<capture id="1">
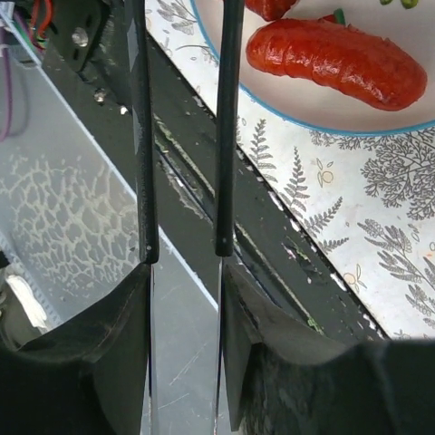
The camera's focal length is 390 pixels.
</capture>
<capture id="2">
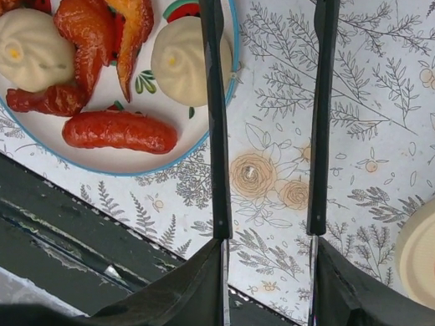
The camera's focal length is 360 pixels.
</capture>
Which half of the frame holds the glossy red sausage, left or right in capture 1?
Right

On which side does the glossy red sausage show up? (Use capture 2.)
Left

